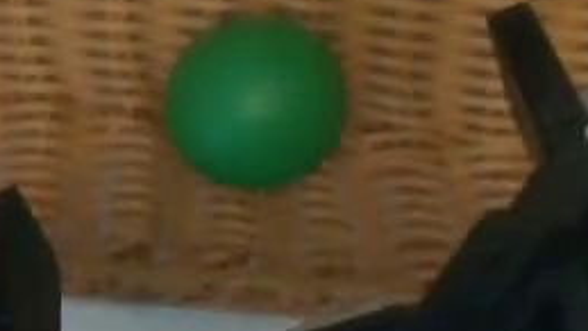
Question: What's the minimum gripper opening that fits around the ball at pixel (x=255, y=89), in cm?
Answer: 4.2 cm.

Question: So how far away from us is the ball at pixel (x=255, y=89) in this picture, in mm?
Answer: 320 mm.

